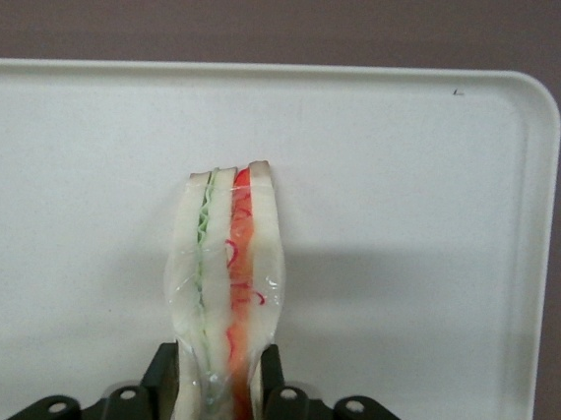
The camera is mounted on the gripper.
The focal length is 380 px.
Relative to the hand, does the tray at (415,174) fall on the left or right?
Answer: right
gripper pushed 1.5 inches where it points... still short of the tray at (415,174)?
Answer: yes
Relative to the claw's center line in the wrist camera, how far up or down is the tray at (415,174)?
Answer: 3.2 inches up
